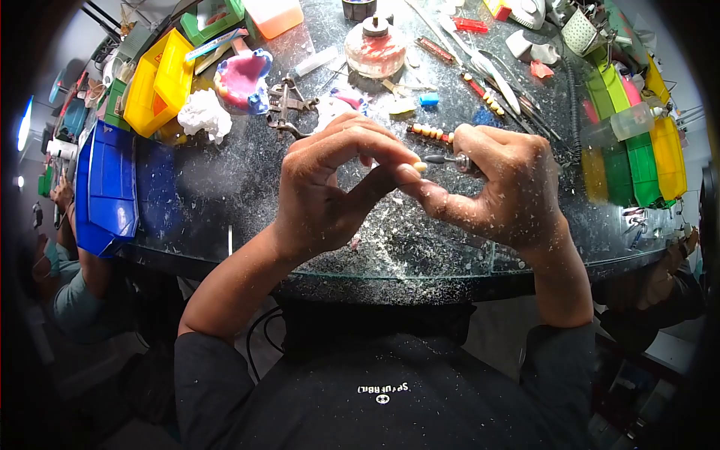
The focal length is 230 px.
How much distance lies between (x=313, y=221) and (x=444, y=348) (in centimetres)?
24.7

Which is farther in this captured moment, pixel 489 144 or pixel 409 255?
pixel 409 255

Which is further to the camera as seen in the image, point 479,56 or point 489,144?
point 479,56

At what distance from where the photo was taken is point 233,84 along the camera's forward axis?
139mm

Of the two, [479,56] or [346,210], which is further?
[479,56]

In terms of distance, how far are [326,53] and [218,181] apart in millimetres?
224

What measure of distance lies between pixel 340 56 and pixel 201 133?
225 millimetres

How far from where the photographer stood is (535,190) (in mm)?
119

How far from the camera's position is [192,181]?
25.4cm

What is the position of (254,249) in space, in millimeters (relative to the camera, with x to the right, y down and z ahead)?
(-96, 25, 181)

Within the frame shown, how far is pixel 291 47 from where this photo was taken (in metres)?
0.252

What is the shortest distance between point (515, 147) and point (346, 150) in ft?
0.344

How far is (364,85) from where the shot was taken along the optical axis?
0.834 feet

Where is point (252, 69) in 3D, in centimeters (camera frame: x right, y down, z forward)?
(-9.8, -13.0, 14.9)

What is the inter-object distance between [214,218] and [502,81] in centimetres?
42.0

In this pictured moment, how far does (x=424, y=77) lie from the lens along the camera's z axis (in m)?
0.250

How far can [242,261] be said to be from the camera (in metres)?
0.182

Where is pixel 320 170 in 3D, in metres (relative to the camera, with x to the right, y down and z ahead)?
(-0.026, -0.028, 0.129)

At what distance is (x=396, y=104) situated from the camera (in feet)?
0.829

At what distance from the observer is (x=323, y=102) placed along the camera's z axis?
0.235 m

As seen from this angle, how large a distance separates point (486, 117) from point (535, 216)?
18.2 centimetres
